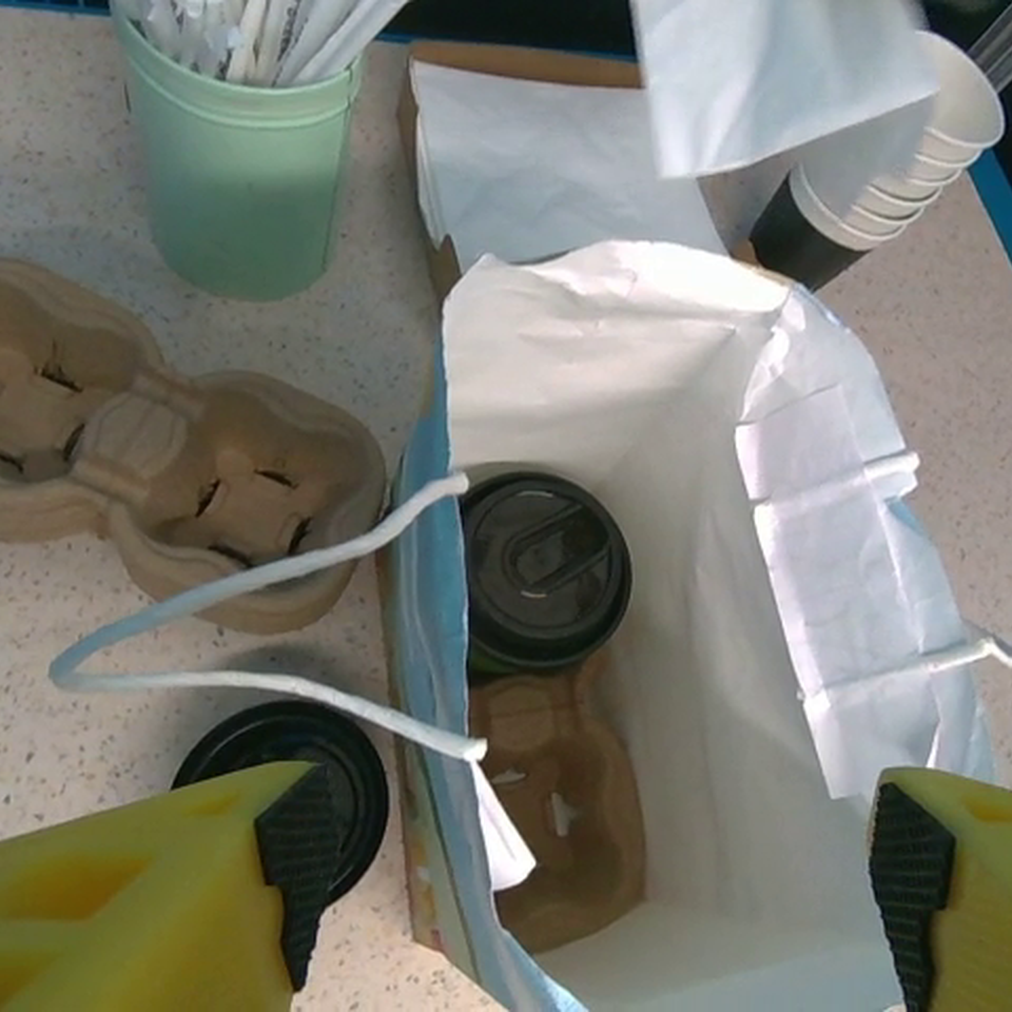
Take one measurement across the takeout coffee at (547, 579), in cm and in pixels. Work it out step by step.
Actual size ≈ 8.6 cm
Edge pixels: (542, 474), (552, 672)
Size in pixels = √((552 − 542)² + (672 − 474)²) = 198 px
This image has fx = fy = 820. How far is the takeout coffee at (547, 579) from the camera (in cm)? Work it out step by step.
Distance from the camera = focal length × actual size ÷ size in pixels = 820 × 8.6 ÷ 198 = 35.6 cm
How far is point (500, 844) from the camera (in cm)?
18.1
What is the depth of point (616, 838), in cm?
40.8
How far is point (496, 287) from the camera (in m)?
0.243
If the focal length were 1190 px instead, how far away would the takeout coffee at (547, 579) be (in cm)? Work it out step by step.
Distance from the camera = focal length × actual size ÷ size in pixels = 1190 × 8.6 ÷ 198 = 51.7 cm
